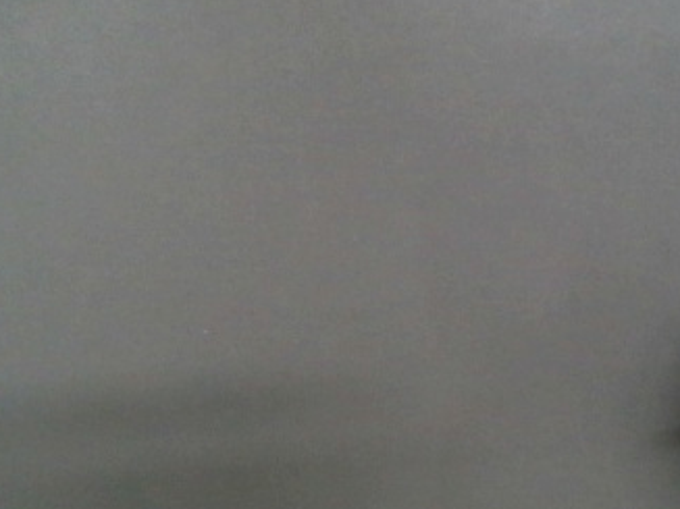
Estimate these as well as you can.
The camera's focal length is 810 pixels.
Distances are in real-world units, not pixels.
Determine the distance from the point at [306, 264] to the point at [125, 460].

199 mm

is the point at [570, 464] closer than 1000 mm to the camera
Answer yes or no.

Yes

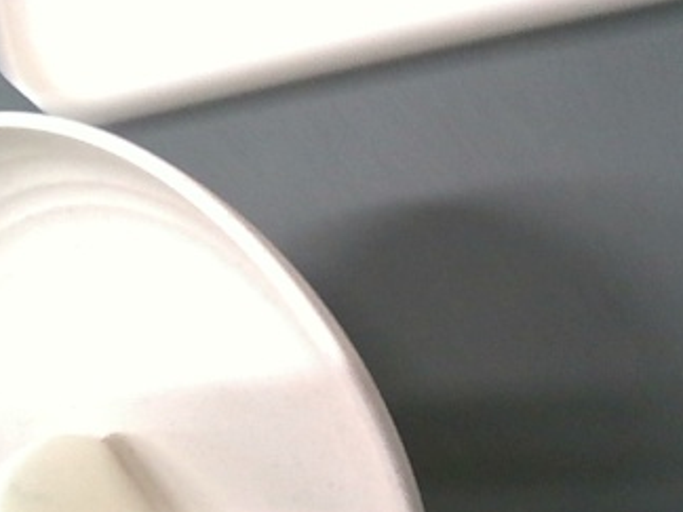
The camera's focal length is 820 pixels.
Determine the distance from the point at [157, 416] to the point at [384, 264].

97 mm

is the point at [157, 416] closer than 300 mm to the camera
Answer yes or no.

Yes

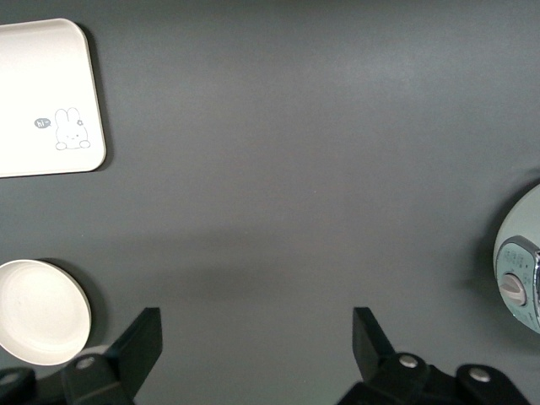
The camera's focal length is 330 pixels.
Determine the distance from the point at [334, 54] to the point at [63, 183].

471 mm

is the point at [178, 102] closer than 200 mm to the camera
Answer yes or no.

No

